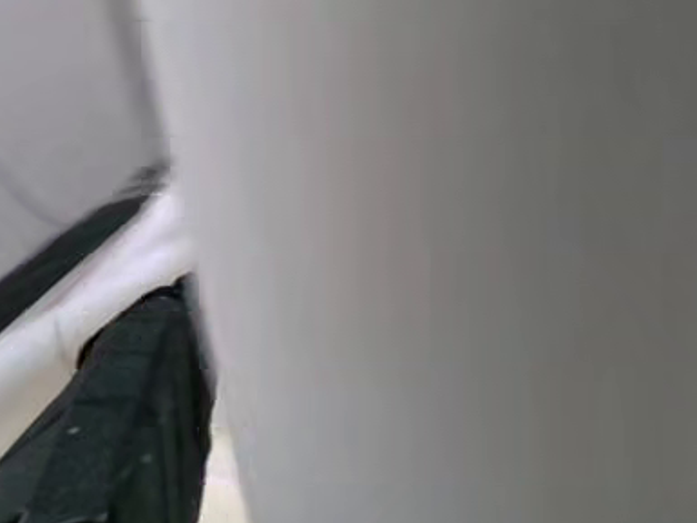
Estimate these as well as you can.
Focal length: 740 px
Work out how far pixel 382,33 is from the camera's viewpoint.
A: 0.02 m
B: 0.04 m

B

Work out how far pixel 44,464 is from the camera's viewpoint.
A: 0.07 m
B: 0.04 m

A

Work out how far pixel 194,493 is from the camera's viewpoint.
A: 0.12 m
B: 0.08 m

B

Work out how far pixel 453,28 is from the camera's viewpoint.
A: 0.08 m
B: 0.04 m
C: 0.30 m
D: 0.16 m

B

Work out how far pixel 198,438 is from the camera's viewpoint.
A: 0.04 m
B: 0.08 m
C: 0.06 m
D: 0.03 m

B

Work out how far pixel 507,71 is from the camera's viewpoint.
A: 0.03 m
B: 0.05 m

B

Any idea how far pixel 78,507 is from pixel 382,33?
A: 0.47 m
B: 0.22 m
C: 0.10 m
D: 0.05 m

D

